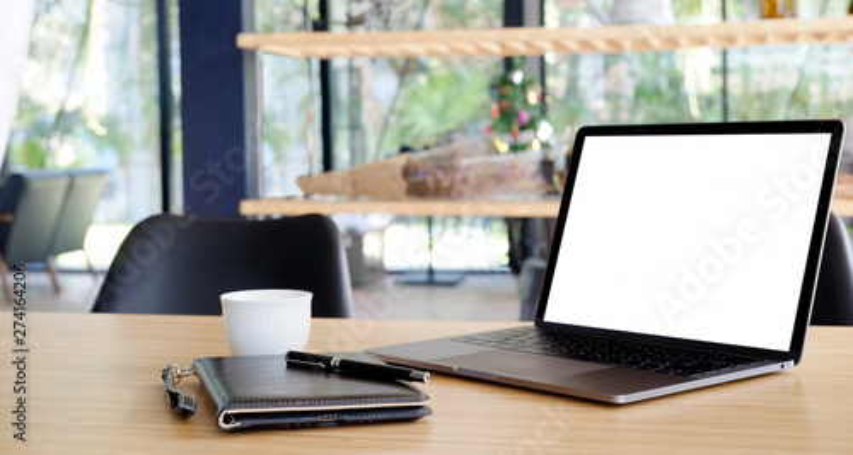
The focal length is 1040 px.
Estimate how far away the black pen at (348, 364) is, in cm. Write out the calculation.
Edges: (284, 354), (428, 381)
Real size across the view ≈ 11.8 cm
Apparent size = √((428 - 284)² + (381 - 354)²) = 147 px
Depth = focal length · real size / apparent size = 1040 · 11.8 / 147 = 83.5 cm
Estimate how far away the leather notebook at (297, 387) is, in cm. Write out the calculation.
Edges: (205, 392), (426, 393)
Real size across the view ≈ 16.2 cm
Apparent size = √((426 - 205)² + (393 - 392)²) = 221 px
Depth = focal length · real size / apparent size = 1040 · 16.2 / 221 = 76.2 cm
